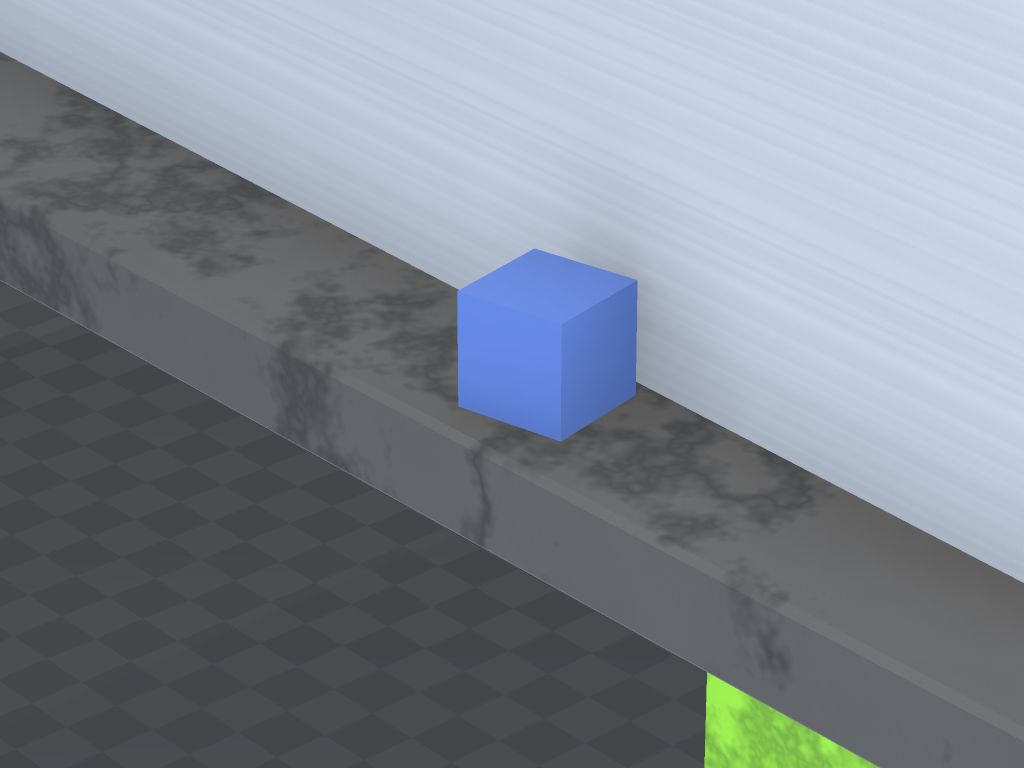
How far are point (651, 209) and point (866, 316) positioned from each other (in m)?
0.077

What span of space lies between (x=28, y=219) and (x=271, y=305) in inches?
3.88

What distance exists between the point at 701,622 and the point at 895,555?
1.91 inches

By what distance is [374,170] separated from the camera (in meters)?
0.963

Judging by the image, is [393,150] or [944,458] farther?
[393,150]

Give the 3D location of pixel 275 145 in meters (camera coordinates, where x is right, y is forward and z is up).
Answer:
(-0.068, 0.999, 0.069)

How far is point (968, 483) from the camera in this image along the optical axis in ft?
2.648

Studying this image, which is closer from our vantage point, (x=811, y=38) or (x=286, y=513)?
(x=811, y=38)

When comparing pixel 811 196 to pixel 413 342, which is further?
pixel 413 342

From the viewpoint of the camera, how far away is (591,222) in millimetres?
892

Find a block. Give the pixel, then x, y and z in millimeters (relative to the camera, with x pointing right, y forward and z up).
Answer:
(547, 343), at (9, 857, 10)

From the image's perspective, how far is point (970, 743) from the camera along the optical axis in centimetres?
75.8

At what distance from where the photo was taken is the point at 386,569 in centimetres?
233.9

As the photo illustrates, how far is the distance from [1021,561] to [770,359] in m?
0.088

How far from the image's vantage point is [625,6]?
855 mm

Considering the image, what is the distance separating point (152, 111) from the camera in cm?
104.7

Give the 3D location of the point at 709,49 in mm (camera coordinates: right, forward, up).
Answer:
(48, 835, 81)

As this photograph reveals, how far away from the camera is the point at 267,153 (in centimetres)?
100.3
